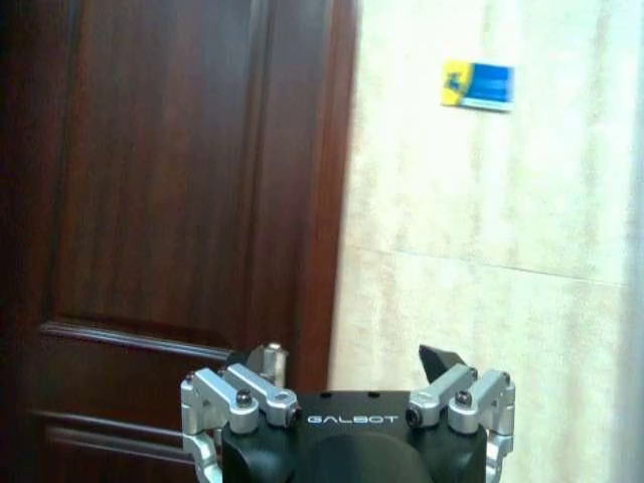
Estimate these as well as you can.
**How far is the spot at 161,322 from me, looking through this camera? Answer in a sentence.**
The spot at 161,322 sits about 70.1 centimeters away.

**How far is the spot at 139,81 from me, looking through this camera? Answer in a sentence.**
The spot at 139,81 sits about 71.5 centimeters away.

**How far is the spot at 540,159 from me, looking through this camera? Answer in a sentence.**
The spot at 540,159 sits about 56.4 centimeters away.

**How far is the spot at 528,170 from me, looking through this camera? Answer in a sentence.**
The spot at 528,170 sits about 56.5 centimeters away.

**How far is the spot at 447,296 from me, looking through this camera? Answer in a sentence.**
The spot at 447,296 sits about 56.7 centimeters away.

